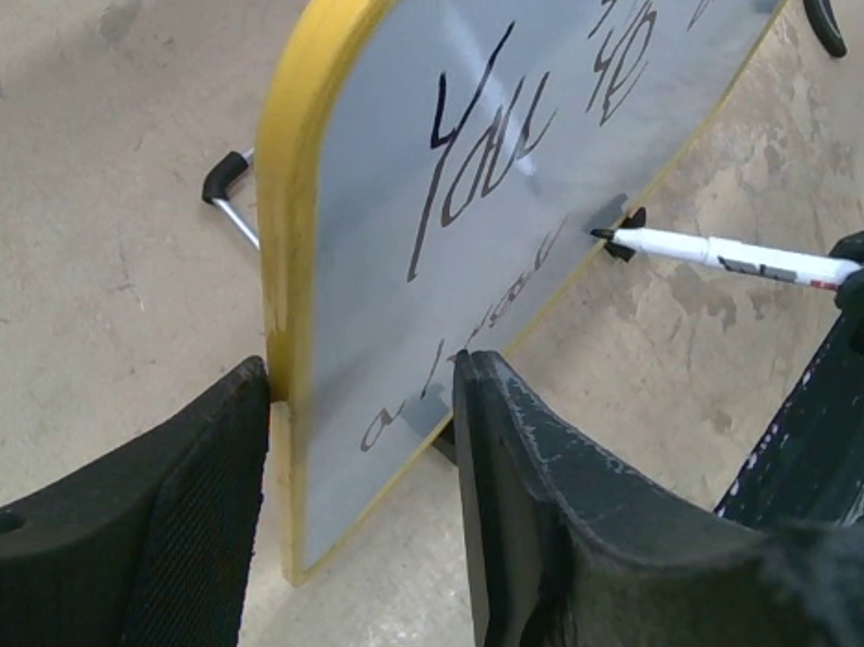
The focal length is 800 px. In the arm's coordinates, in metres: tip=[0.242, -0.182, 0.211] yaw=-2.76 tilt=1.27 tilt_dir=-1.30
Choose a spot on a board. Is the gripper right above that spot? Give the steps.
Board: at (539, 15)
Spot straight below the gripper: (350, 383)
Error right in the picture: about 0.009 m
Error up in the picture: about 0.044 m
Picture right, in the arm's axes = (cos(yaw), sin(yaw)) = (cos(-2.76), sin(-2.76)) = (-0.928, -0.372)
Picture up, in the arm's axes = (-sin(yaw), cos(yaw)) = (0.372, -0.928)
Move = error right * picture right + error up * picture up = 0.009 * (-0.928, -0.372) + 0.044 * (0.372, -0.928) = (0.008, -0.044) m
New position = tip + move = (0.242, -0.182) + (0.008, -0.044) = (0.250, -0.226) m
Distance to move = sqrt(0.008^2 + (-0.044)^2) = 0.045 m
Lined up (within 0.02 m)? 0.045 >= 0.02, so no
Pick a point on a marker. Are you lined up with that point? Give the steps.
Marker: at (800, 268)
Spot straight below the gripper: (350, 383)
Error right in the picture: about 0.148 m
Error up in the picture: about 0.052 m
Picture right, in the arm's axes = (cos(yaw), sin(yaw)) = (cos(-2.76), sin(-2.76)) = (-0.928, -0.372)
Picture up, in the arm's axes = (-sin(yaw), cos(yaw)) = (0.372, -0.928)
Move = error right * picture right + error up * picture up = 0.148 * (-0.928, -0.372) + 0.052 * (0.372, -0.928) = (-0.118, -0.103) m
New position = tip + move = (0.242, -0.182) + (-0.118, -0.103) = (0.124, -0.285) m
Distance to move = sqrt((-0.118)^2 + (-0.103)^2) = 0.157 m
Lined up (within 0.02 m)? 0.157 >= 0.02, so no
